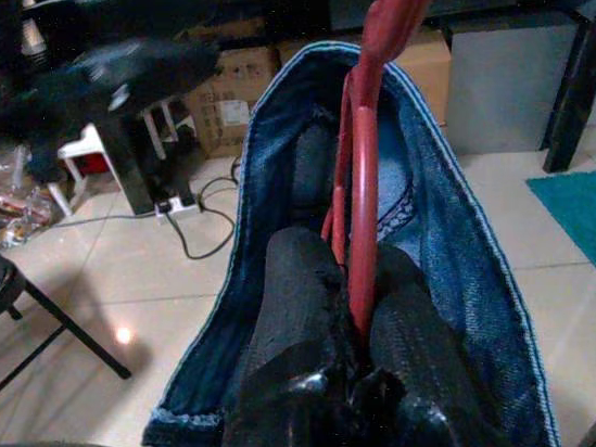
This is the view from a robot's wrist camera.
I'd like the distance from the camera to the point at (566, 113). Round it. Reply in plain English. The point at (566, 113) lies at roughly 1.12 meters from the camera.
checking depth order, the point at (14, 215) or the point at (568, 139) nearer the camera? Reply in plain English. Depth-wise, of the point at (14, 215) and the point at (568, 139), the nearer is the point at (568, 139).
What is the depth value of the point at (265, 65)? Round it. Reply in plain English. From the viewpoint of this photo, the point at (265, 65) is 1.33 meters away.
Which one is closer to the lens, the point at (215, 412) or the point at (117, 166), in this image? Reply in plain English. Of the point at (117, 166) and the point at (215, 412), the one nearer the lens is the point at (215, 412).
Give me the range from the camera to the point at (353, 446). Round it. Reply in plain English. The camera sees the point at (353, 446) at a depth of 0.06 meters.
